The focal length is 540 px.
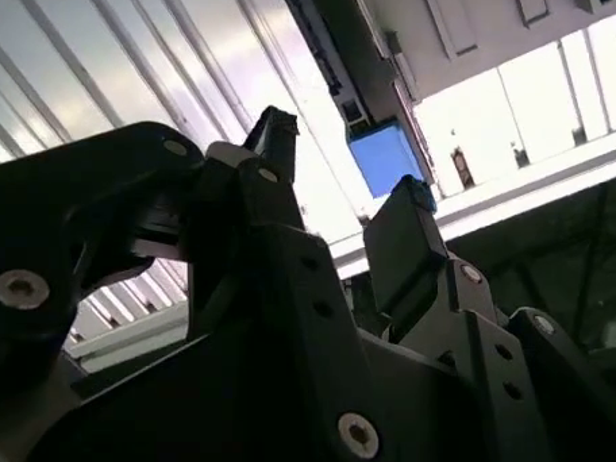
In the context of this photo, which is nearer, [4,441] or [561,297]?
[4,441]

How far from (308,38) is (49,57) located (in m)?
0.235

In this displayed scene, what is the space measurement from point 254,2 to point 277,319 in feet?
0.914

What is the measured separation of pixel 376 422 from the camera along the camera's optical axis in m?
0.069

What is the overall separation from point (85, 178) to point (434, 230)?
0.278 ft

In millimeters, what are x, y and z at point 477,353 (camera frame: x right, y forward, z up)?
(29, 93, -21)

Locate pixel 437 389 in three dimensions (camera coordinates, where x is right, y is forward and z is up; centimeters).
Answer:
(2.1, 8.8, -2.6)

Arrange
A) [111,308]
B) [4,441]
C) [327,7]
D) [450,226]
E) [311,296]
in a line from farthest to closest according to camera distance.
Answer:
1. [111,308]
2. [450,226]
3. [327,7]
4. [311,296]
5. [4,441]

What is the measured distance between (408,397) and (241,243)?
0.133 feet

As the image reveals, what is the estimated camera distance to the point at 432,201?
149mm

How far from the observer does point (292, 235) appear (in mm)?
95

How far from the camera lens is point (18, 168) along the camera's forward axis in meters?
0.084

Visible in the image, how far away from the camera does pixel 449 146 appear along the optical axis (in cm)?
36.9

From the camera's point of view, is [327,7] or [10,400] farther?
[327,7]

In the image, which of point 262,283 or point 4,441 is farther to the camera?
point 262,283

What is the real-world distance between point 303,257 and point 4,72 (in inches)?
13.29

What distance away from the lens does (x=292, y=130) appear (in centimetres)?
14.2

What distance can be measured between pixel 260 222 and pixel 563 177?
13.41 inches

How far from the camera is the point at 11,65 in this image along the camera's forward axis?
1.114ft

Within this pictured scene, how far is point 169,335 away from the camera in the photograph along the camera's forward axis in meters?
0.473

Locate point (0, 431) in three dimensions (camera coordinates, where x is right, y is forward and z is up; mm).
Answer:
(-35, 62, -23)

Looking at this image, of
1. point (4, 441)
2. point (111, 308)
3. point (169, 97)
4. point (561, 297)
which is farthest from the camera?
point (561, 297)

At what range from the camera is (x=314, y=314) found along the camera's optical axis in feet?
0.266
